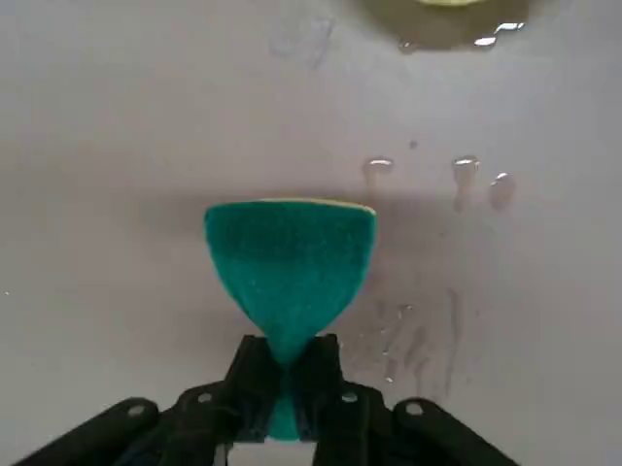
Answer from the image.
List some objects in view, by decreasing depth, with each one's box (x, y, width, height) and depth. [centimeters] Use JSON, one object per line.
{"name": "water droplet", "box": [452, 155, 28, 57], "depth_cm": 19.2}
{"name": "water droplet", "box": [489, 172, 28, 39], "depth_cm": 19.2}
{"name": "water droplet", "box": [398, 40, 19, 14], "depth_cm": 18.4}

